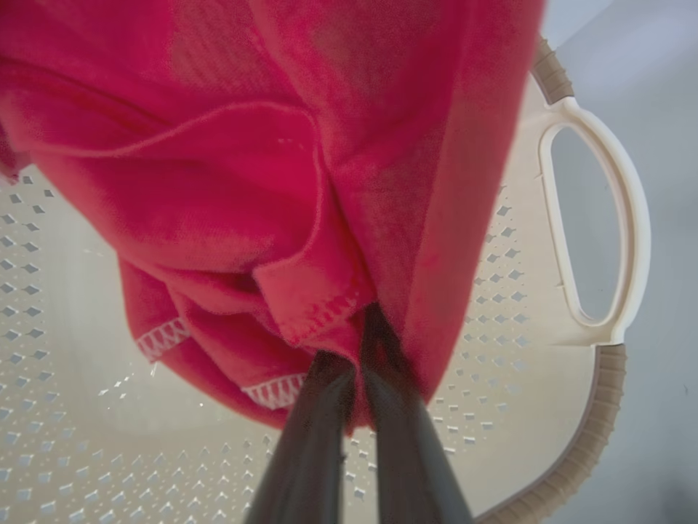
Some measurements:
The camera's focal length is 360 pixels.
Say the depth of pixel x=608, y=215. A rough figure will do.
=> 0.38 m from the camera.
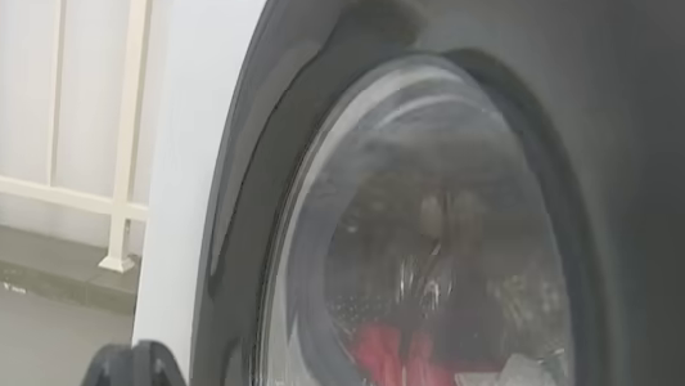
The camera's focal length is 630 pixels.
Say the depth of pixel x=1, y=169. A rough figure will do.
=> 1.22 m from the camera.
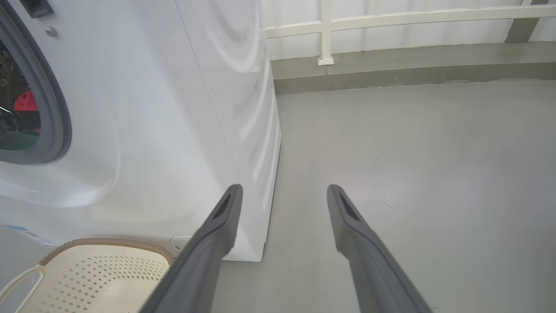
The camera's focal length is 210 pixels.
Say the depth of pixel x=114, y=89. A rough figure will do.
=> 0.17 m from the camera.
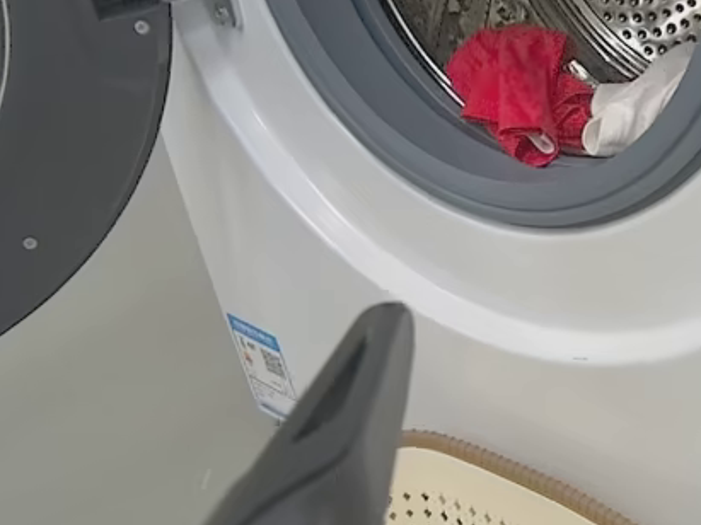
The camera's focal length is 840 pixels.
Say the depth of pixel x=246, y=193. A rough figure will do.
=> 0.64 m from the camera.
